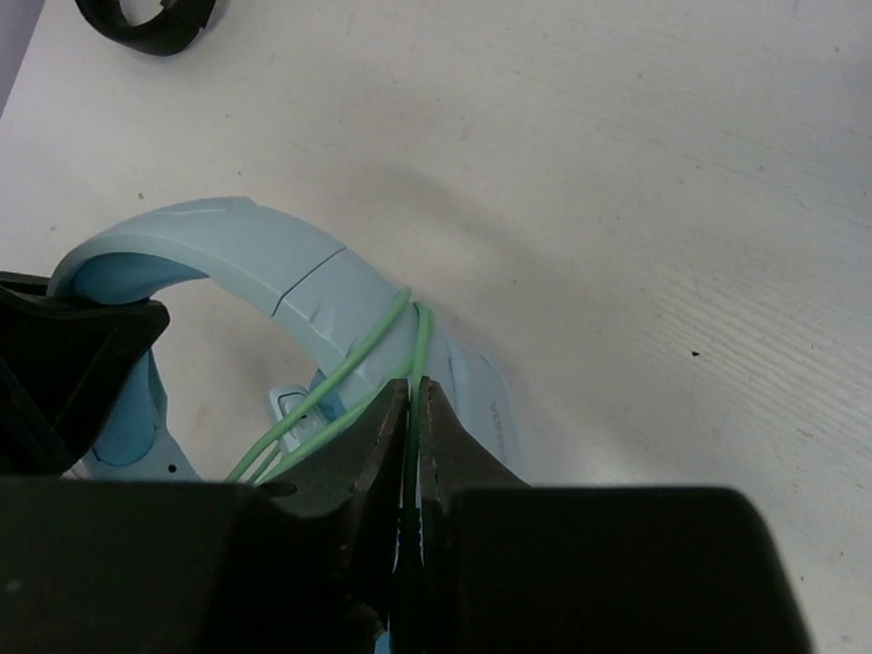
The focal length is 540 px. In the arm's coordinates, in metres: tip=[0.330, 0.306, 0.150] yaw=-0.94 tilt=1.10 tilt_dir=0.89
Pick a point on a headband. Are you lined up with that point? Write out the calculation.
Headband: pixel (273, 273)
Spot straight below the gripper: (541, 404)
Gap right in the picture ≈ -0.039 m
Gap up in the picture ≈ 0.035 m
Picture right, in the arm's axes = (cos(yaw), sin(yaw)) = (cos(-0.94), sin(-0.94)) = (0.590, -0.808)
Picture up, in the arm's axes = (-sin(yaw), cos(yaw)) = (0.808, 0.590)
Move = gap right · picture right + gap up · picture up = -0.039 · (0.590, -0.808) + 0.035 · (0.808, 0.590) = (0.005, 0.052) m
Target = tip + move = (0.330, 0.306) + (0.005, 0.052) = (0.335, 0.358) m
Length of the move = √(0.005² + 0.052²) = 0.052 m
Lined up (within 0.02 m)? 0.052 ≥ 0.02, so no
